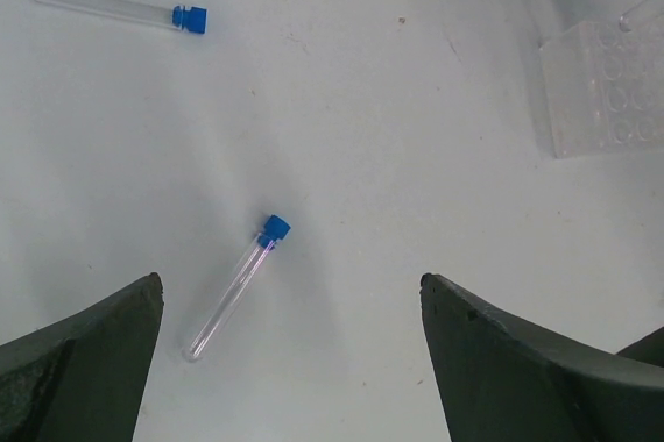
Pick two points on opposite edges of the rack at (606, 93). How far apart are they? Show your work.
True size ≈ 8.3 cm
Edge pixels: (601, 21), (614, 150)
Apparent size = √((614 − 601)² + (150 − 21)²) = 130 px
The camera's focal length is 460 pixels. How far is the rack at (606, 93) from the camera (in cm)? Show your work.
Distance from the camera = focal length × true size ÷ apparent size = 460 × 8.3 ÷ 130 = 29.4 cm
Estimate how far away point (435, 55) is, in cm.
27.8
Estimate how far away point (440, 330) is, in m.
0.13
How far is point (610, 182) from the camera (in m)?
0.30
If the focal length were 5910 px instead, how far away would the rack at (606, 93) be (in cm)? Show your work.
Distance from the camera = focal length × true size ÷ apparent size = 5910 × 8.3 ÷ 130 = 377.3 cm
